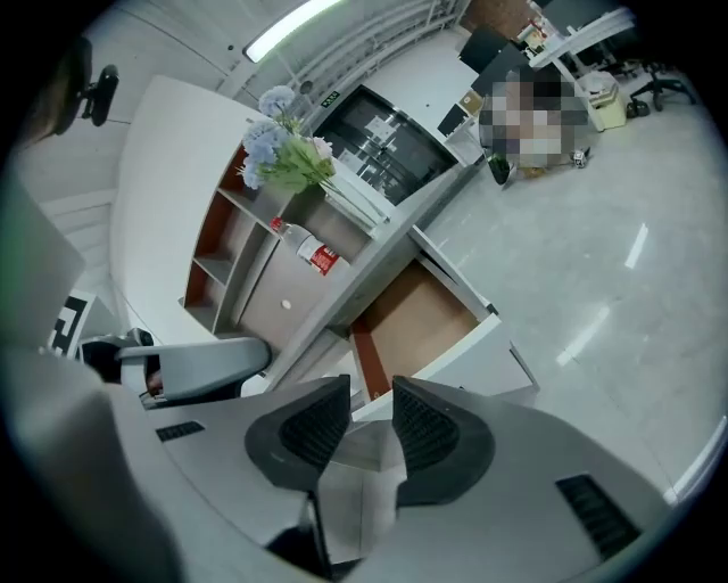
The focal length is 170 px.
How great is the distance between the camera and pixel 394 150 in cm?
260.2

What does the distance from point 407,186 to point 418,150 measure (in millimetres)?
702

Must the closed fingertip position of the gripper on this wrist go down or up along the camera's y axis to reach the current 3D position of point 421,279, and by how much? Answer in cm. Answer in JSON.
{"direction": "up", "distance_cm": 7.4}

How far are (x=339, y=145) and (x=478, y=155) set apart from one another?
8.409 ft

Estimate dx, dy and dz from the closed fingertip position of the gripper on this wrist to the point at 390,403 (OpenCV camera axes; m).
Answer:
(0.033, 0.070, 0.059)

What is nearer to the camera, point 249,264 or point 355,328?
point 355,328

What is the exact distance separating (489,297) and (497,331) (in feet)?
3.068

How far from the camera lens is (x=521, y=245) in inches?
32.62

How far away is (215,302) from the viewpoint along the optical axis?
73.0 centimetres

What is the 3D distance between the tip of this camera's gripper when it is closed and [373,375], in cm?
17.7

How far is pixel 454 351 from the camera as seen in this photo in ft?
0.464

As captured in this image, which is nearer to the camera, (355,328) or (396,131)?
(355,328)

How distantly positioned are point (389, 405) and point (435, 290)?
19.2 cm

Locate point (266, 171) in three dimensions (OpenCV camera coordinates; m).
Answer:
(-0.162, -0.193, 0.221)

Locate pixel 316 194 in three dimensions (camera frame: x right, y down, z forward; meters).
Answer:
(-0.181, -0.351, 0.563)

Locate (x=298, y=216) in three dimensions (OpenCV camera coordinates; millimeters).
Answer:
(-254, -275, 586)

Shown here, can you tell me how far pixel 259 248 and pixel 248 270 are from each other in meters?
0.114

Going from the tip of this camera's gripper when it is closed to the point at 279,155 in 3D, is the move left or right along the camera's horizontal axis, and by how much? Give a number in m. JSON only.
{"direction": "left", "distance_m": 0.128}

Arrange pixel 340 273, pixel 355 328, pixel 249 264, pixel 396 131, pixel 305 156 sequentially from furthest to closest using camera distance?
pixel 396 131 → pixel 249 264 → pixel 340 273 → pixel 355 328 → pixel 305 156

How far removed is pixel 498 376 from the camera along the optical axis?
15.15 inches

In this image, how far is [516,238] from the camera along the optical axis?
34.98 inches

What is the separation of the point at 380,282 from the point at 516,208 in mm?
1511

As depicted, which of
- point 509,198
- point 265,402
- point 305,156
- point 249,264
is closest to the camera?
point 265,402

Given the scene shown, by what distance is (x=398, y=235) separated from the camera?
0.629 ft

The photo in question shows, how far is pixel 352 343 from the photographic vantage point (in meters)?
0.297

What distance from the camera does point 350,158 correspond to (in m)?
2.707
